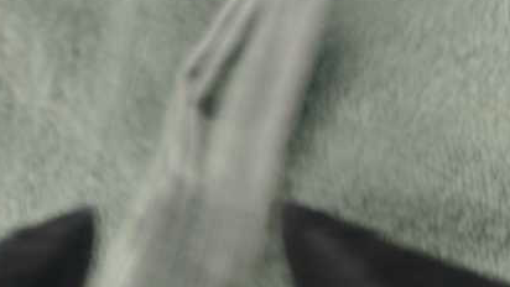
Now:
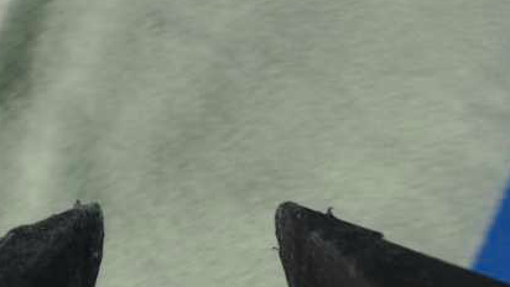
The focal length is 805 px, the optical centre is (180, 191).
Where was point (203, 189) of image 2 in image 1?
out of view
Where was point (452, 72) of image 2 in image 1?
out of view
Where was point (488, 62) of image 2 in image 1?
out of view
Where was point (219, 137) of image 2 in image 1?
out of view
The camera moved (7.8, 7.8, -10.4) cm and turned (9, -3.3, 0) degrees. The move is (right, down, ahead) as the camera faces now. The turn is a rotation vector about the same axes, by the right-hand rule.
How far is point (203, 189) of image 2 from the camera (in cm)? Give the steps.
In image 1: out of view, so can't triangulate
Estimated depth ≈ 26.8 cm
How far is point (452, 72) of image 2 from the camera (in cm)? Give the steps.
In image 1: out of view, so can't triangulate
Estimated depth ≈ 25.3 cm
